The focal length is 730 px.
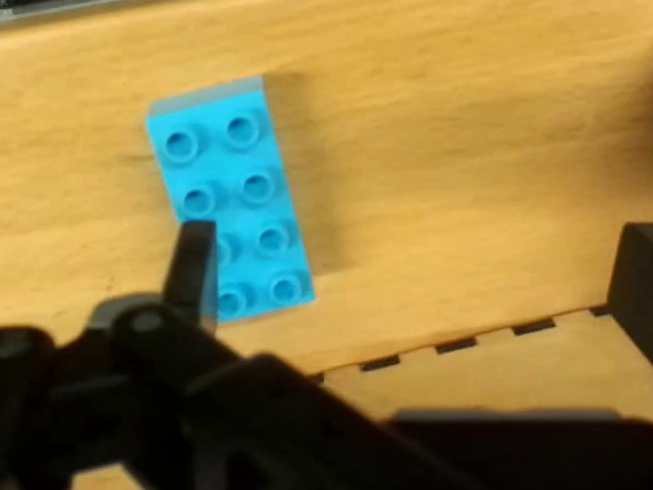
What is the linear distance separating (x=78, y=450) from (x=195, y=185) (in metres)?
0.099

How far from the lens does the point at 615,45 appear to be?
0.707 feet

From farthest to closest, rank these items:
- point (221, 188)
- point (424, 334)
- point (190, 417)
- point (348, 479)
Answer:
point (424, 334)
point (221, 188)
point (190, 417)
point (348, 479)

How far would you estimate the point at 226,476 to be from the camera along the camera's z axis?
9.8 cm

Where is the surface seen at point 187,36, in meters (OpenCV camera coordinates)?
(-0.039, -0.059, 0.203)

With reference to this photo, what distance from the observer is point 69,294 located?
9.31 inches

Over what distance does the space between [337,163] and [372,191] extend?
0.015 metres

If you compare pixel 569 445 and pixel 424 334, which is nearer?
pixel 569 445

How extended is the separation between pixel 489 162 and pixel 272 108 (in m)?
0.069

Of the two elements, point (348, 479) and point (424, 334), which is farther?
point (424, 334)

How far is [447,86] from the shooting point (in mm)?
216

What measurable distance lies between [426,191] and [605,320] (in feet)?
0.265

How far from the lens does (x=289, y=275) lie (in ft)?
0.694

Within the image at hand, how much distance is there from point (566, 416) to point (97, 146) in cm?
16.1

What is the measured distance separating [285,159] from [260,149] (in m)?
0.023

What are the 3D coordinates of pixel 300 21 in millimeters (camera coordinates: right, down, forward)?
(-7, -63, 204)

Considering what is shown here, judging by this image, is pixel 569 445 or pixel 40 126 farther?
pixel 40 126

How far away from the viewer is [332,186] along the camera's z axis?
8.94 inches

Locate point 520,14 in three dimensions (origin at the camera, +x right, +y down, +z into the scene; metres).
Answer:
(0.055, -0.066, 0.209)

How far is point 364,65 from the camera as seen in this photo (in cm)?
21.1

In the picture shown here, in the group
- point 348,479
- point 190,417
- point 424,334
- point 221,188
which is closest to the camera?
point 348,479

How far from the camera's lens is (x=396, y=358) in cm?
26.0

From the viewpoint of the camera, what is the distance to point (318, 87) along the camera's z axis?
0.213 m
